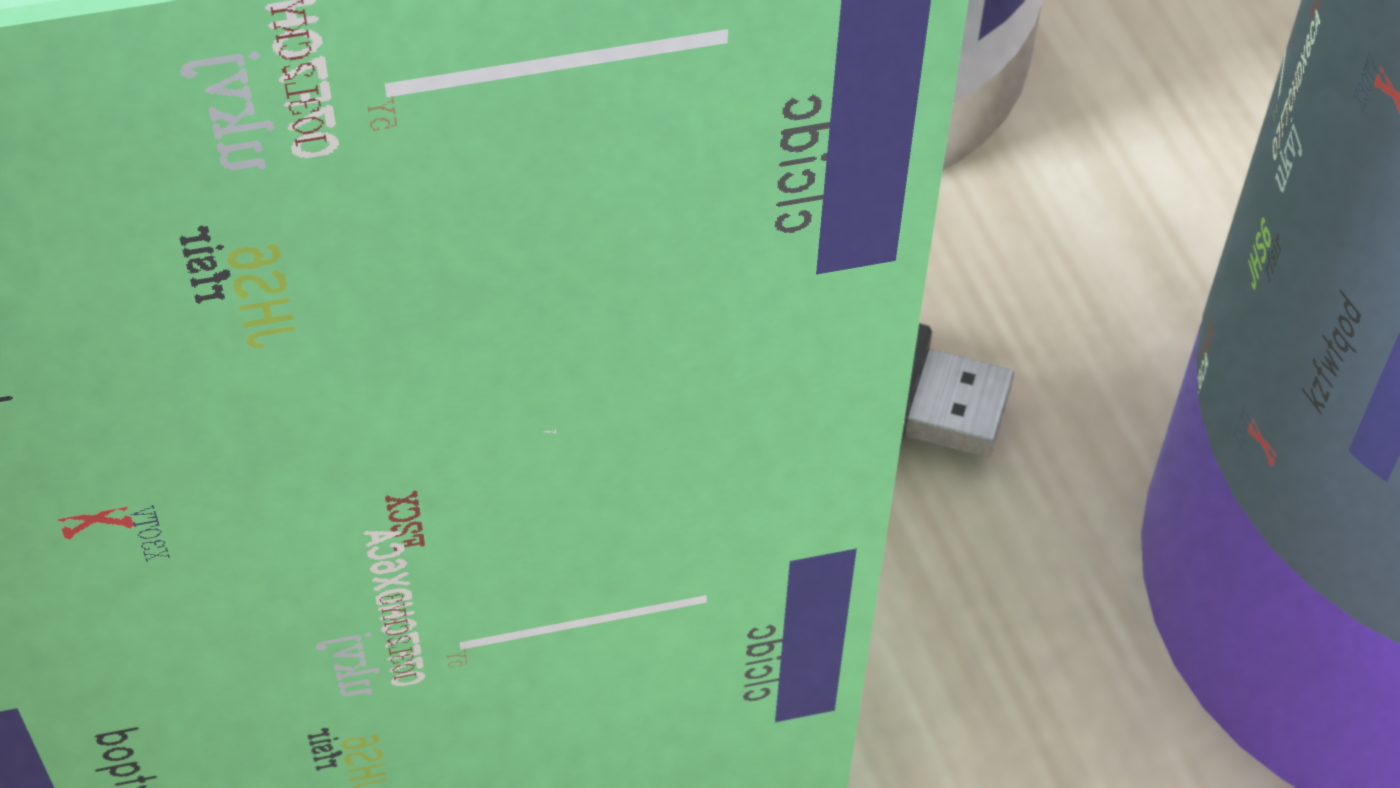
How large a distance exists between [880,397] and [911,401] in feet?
0.345

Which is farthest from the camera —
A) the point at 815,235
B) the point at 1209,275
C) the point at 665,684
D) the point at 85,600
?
the point at 1209,275

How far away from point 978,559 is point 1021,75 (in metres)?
0.080

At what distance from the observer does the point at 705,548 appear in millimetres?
237

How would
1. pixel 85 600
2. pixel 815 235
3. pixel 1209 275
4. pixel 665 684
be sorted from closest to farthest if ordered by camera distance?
pixel 815 235
pixel 85 600
pixel 665 684
pixel 1209 275

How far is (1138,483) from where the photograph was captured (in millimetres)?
327

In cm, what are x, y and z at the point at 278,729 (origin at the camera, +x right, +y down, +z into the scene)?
(-4.2, 3.4, 24.7)

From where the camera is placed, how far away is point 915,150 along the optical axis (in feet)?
0.633

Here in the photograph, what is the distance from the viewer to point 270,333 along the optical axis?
0.194 meters

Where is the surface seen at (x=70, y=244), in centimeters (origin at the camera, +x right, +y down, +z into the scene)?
(-4.6, -1.1, 17.9)

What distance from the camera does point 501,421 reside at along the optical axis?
211 mm

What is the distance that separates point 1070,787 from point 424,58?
0.162 m

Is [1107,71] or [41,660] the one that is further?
[1107,71]

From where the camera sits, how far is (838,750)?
0.281 meters

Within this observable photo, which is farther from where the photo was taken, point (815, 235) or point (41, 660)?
point (41, 660)

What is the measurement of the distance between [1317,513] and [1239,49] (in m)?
0.127

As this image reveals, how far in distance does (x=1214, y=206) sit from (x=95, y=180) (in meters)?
0.215

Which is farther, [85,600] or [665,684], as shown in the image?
[665,684]

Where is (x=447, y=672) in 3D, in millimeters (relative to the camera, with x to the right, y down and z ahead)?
(-25, 28, 245)

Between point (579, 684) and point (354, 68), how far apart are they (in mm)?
99

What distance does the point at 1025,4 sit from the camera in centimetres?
34.2

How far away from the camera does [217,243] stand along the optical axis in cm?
18.3

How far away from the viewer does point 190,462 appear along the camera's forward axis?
205mm
